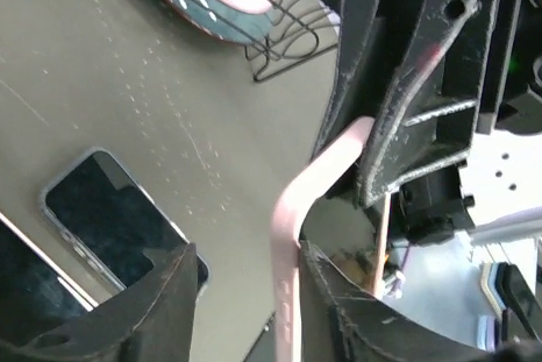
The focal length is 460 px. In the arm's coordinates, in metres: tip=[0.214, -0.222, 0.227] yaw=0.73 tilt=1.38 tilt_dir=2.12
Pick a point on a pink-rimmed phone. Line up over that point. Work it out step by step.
Pink-rimmed phone: at (322, 172)
Spot straight below the gripper: (28, 329)
Offset right in the picture ~ 0.018 m
Offset up in the picture ~ 0.029 m
Picture right, in the arm's axes = (cos(yaw), sin(yaw)) = (cos(0.73), sin(0.73)) = (0.745, 0.667)
Picture up, in the arm's axes = (-sin(yaw), cos(yaw)) = (-0.667, 0.745)
Move = offset right * picture right + offset up * picture up = 0.018 * (0.745, 0.667) + 0.029 * (-0.667, 0.745) = (-0.006, 0.034) m
Target = tip + move = (0.214, -0.222) + (-0.006, 0.034) = (0.208, -0.188) m
Length of the move = sqrt((-0.006)**2 + 0.034**2) = 0.035 m
Already lined up (within 0.02 m)? 0.035 >= 0.02, so no
